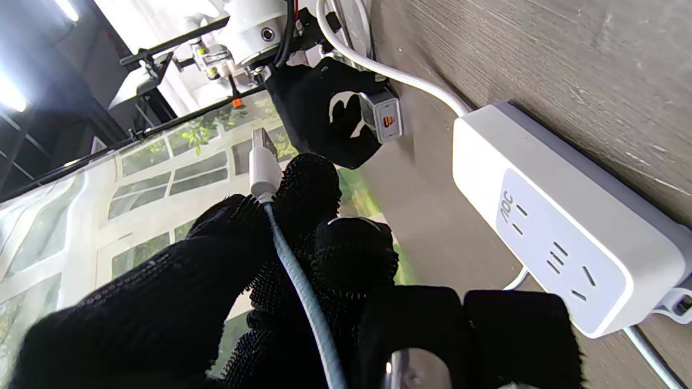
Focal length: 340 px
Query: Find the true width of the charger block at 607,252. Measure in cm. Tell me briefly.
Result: The breadth of the charger block at 607,252 is about 5.0 centimetres.
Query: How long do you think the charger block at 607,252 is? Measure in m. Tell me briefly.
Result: At its longest, the charger block at 607,252 measures roughly 0.104 metres.
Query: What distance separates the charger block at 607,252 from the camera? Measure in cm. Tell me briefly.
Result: The range from the camera to the charger block at 607,252 is 10.9 centimetres.
